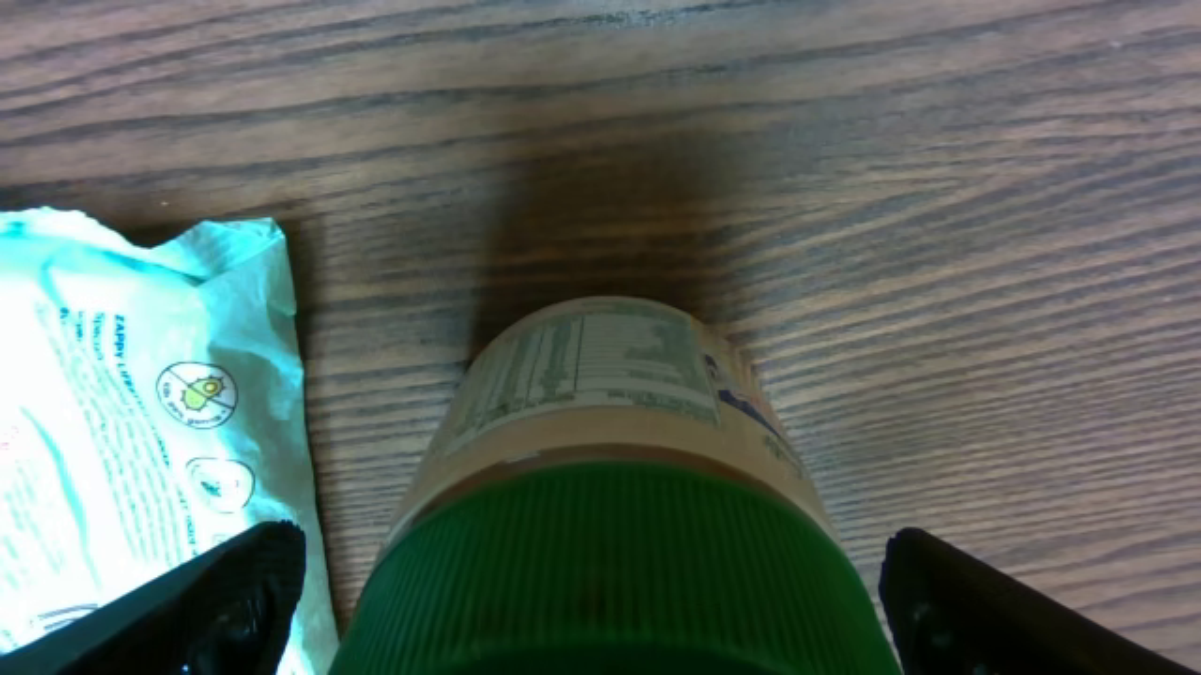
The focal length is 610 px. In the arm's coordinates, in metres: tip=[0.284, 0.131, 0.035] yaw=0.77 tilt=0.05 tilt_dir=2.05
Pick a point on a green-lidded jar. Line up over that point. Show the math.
Green-lidded jar: pixel (610, 544)
Spot straight below the gripper: (593, 419)
Gap right in the image: about 0.001 m
Gap up in the image: about 0.030 m, ignoring height (the point only appears below the landing spot because of the viewpoint)
Image right, in the arm's axes = (cos(yaw), sin(yaw)) = (cos(0.77), sin(0.77)) = (0.718, 0.696)
Image up, in the arm's axes = (-sin(yaw), cos(yaw)) = (-0.696, 0.718)
Move = gap right * image right + gap up * image up = 0.001 * (0.718, 0.696) + 0.030 * (-0.696, 0.718) = (-0.020, 0.022) m
Goal = tip + move = (0.284, 0.131) + (-0.020, 0.022) = (0.264, 0.153) m
Length of the move = sqrt((-0.020)^2 + 0.022^2) = 0.030 m
Already lined up (within 0.02 m)? 0.030 >= 0.02, so no
